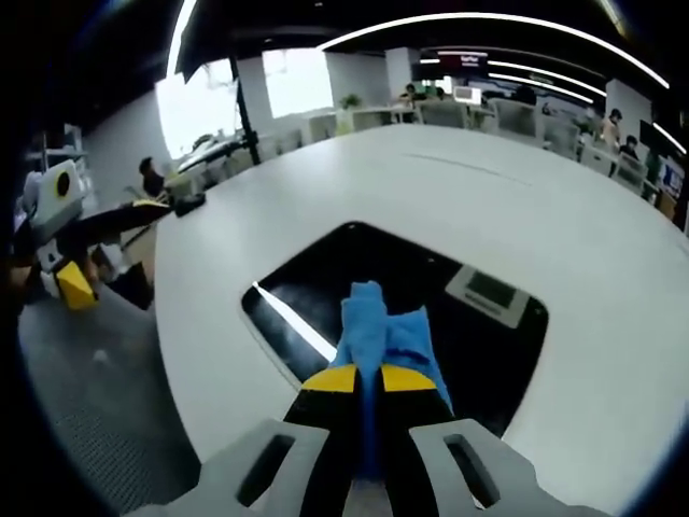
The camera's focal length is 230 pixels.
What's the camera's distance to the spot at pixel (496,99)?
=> 131.8 cm
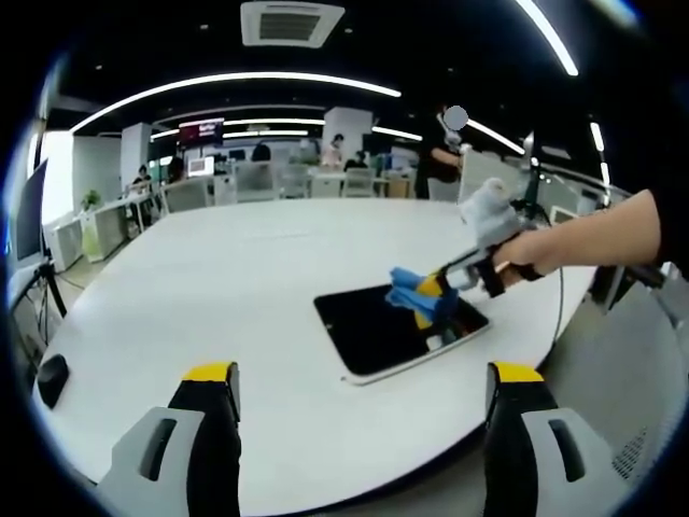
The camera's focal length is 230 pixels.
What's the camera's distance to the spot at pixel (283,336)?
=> 26.3 cm
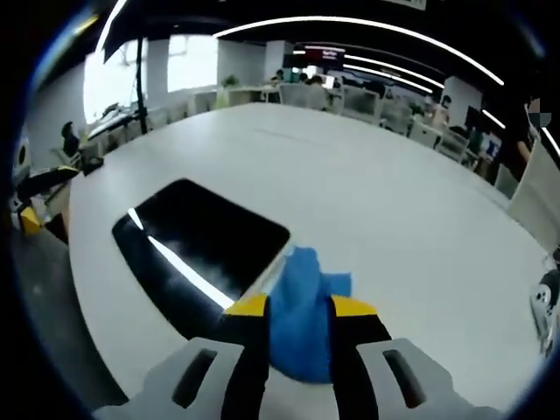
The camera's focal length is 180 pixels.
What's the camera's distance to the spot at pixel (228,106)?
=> 326.9 cm
